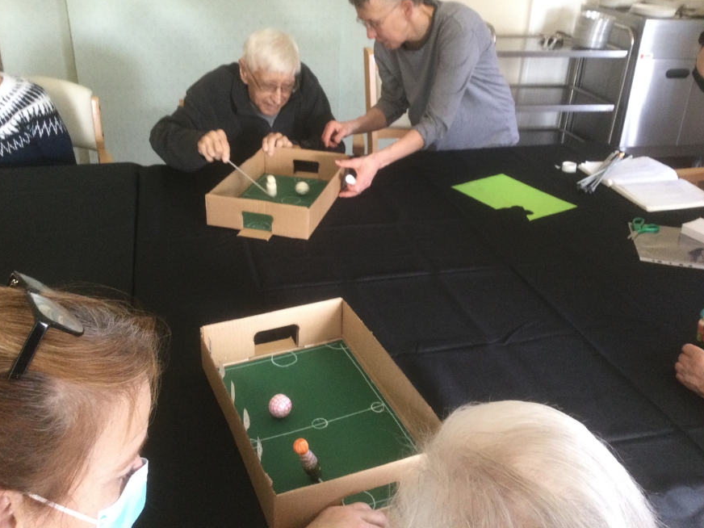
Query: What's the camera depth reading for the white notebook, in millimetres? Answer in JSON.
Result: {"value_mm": 1725}
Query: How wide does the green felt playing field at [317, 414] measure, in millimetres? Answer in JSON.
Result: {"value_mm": 286}
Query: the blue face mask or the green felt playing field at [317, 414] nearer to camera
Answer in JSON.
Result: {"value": "blue face mask"}
